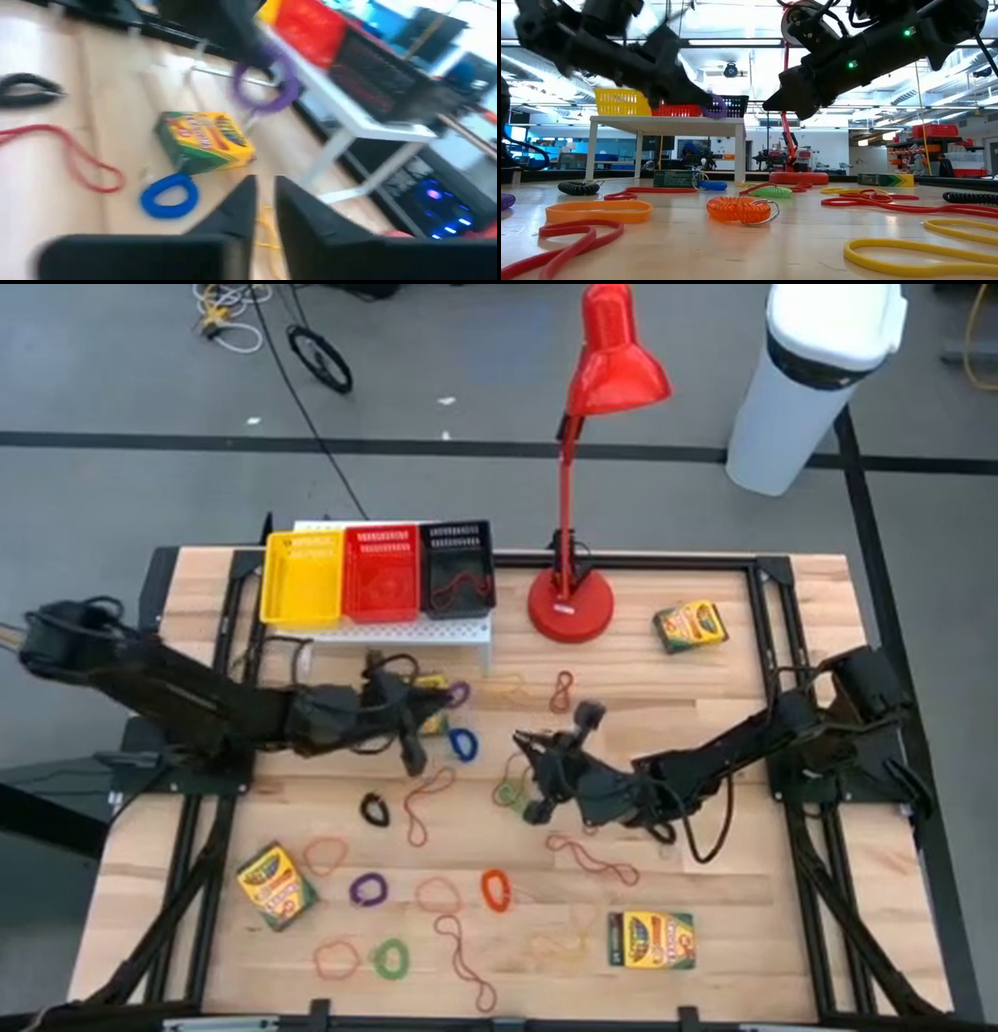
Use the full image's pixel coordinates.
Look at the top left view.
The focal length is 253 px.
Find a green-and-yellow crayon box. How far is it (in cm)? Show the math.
Pixel: (204, 139)
Edges: (160, 143), (252, 143)
Apparent span = 252 - 160 = 92 px
Actual span ≈ 10.8 cm
Distance = focal length · actual span / apparent span = 253 · 10.8 / 92 = 29.7 cm
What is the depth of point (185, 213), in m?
0.223
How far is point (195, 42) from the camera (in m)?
0.513
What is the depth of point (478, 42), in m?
2.594
